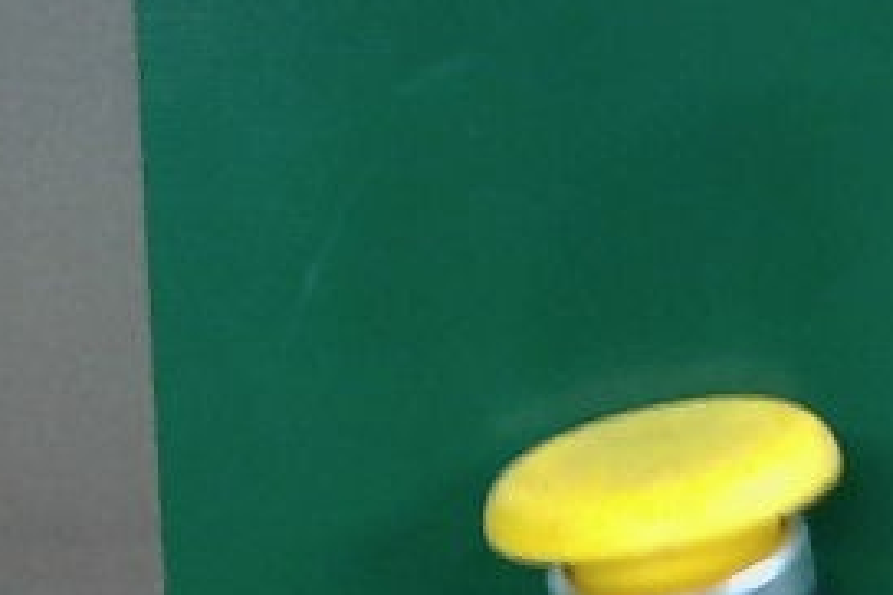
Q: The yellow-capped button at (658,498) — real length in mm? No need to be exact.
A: 37 millimetres.
